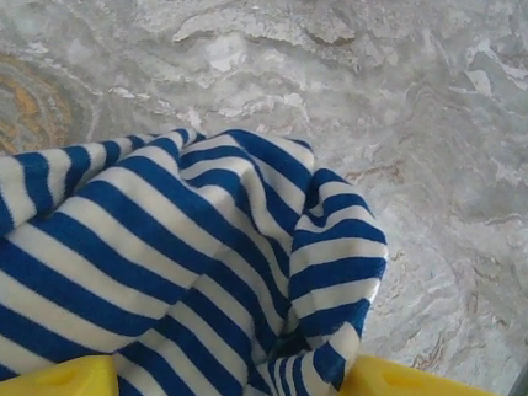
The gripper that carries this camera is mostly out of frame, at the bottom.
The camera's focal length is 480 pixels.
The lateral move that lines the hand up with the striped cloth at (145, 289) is 1.7cm to the left.
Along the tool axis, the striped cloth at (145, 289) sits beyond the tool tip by 1.1cm.
